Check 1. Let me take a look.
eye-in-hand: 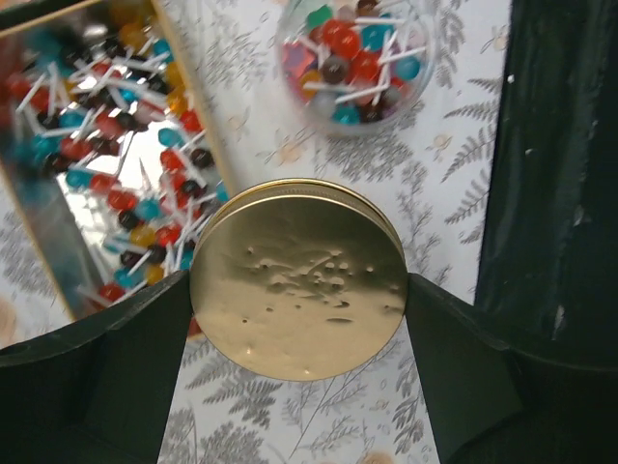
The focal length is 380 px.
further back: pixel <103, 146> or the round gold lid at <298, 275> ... pixel <103, 146>
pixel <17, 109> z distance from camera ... 234 mm
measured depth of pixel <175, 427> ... 289 mm
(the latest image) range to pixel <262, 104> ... 251 mm
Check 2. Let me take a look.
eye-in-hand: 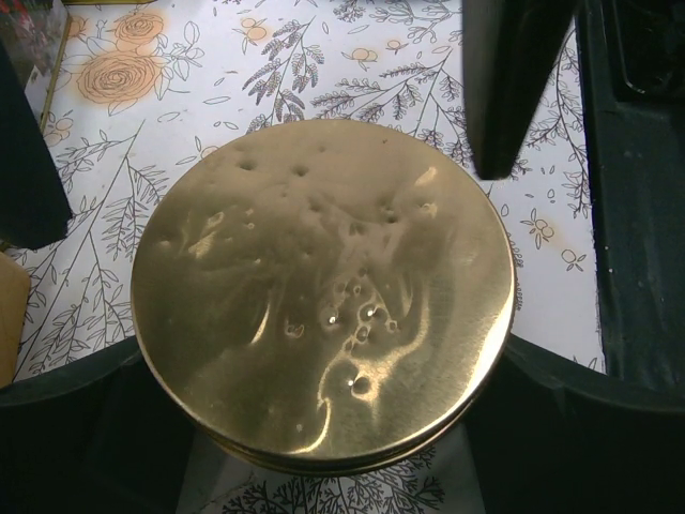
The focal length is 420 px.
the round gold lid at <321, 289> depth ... 85 mm
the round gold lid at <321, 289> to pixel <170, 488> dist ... 71 mm
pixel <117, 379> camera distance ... 82 mm
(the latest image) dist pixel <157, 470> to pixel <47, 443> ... 45 mm
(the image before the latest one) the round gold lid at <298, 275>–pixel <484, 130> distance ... 196 mm
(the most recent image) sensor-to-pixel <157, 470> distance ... 101 mm
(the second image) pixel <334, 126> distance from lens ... 107 mm
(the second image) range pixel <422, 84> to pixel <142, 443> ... 199 mm
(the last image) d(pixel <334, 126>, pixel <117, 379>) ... 76 mm
